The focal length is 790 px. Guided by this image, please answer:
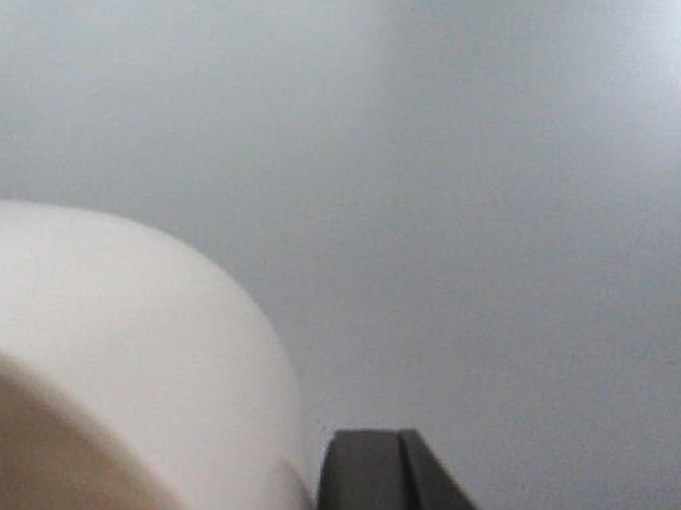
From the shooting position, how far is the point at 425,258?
4.409 feet

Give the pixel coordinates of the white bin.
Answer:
[36,398]

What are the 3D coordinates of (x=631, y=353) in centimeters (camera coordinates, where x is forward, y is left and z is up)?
(110.9, -39.7, -13.5)

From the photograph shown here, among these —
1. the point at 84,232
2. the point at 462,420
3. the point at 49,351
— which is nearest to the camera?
the point at 49,351

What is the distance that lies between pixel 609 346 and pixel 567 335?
0.06 meters

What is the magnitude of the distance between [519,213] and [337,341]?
39.0 cm

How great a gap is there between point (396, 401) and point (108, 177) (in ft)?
2.43

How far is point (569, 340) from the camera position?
1.21 meters

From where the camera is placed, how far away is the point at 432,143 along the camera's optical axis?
4.806 feet

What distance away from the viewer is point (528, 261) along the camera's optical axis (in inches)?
51.26

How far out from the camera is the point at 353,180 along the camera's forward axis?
145.1 cm

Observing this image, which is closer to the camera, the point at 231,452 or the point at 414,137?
the point at 231,452

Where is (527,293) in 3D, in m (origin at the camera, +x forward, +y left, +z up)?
(1.267, -0.293, -0.061)

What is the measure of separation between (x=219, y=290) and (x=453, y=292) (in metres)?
1.17

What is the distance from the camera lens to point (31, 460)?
143 millimetres

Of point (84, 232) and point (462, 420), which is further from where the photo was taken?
point (462, 420)

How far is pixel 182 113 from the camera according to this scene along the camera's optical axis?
156.9 centimetres

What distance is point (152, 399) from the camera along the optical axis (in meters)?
0.09
